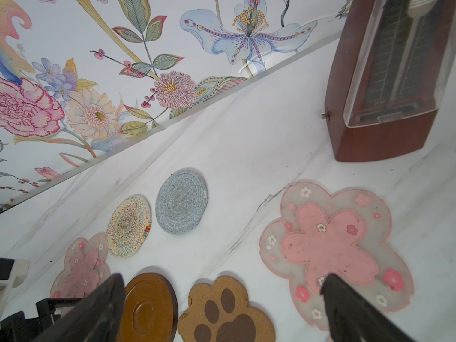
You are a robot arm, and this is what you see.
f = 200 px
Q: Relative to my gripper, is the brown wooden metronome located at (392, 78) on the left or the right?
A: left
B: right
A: B: right
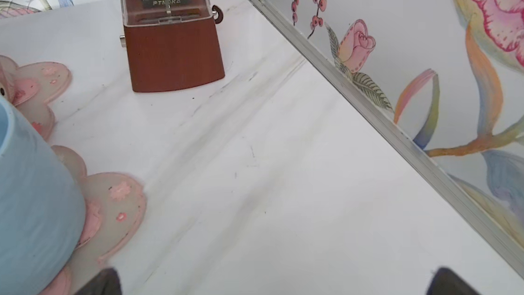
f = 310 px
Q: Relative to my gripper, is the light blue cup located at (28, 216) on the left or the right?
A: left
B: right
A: A: left
